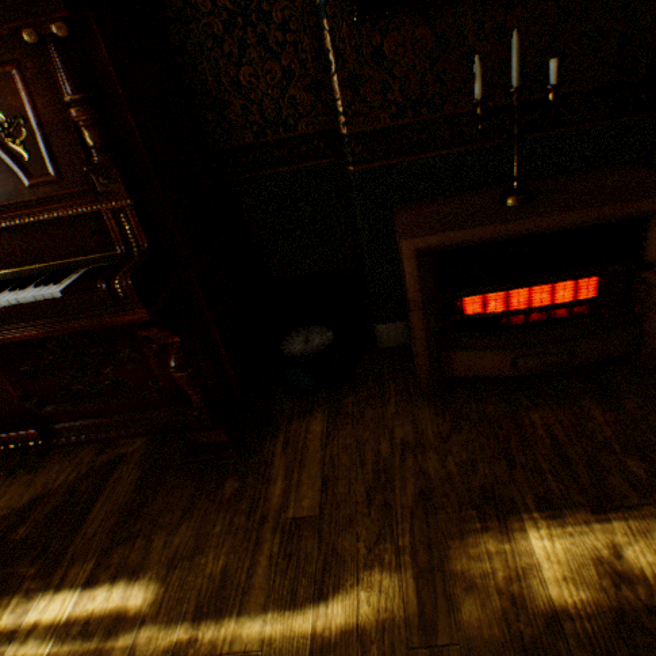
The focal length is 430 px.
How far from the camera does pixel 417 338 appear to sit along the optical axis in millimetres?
2030

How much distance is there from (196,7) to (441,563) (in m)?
2.68

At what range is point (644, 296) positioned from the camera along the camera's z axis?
1.90 meters

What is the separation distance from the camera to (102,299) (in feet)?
5.56

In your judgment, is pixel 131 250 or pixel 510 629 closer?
pixel 510 629

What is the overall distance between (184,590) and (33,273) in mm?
1413

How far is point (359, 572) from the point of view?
5.27 ft

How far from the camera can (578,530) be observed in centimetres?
153

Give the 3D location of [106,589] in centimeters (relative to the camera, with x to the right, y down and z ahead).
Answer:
(-83, 98, 180)

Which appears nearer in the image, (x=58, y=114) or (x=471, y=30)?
(x=58, y=114)

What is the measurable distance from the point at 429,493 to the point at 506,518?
12.0 inches

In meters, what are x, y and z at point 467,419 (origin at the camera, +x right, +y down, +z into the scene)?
(0.67, 0.43, 2.06)

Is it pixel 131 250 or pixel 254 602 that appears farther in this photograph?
pixel 131 250

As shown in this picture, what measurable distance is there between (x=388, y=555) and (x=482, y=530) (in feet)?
1.16

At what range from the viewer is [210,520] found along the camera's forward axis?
6.39 ft

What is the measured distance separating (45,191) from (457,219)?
65.9 inches

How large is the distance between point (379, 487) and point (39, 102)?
199 cm

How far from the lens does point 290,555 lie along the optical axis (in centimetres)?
173

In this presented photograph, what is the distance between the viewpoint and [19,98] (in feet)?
5.30

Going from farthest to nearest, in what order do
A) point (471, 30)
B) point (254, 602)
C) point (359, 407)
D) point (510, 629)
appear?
point (359, 407) > point (471, 30) > point (254, 602) > point (510, 629)

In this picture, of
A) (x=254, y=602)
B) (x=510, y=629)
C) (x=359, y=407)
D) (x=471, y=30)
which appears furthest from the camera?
(x=359, y=407)

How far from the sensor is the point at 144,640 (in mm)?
1606

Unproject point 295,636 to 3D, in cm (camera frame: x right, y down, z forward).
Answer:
(-10, 99, 149)
